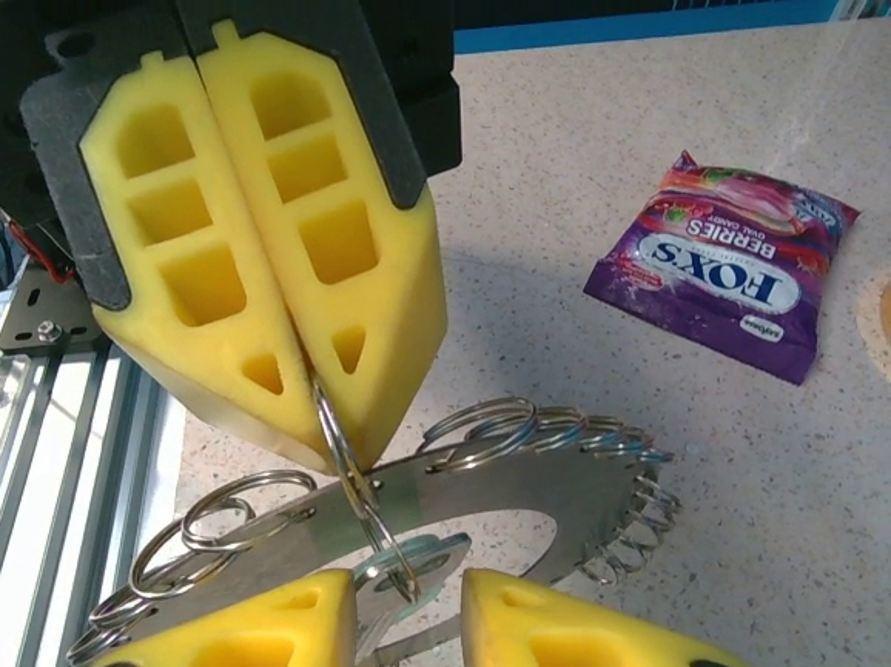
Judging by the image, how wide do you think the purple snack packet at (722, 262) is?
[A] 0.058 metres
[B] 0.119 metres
B

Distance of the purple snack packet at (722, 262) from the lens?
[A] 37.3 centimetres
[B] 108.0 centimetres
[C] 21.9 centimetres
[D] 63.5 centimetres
A

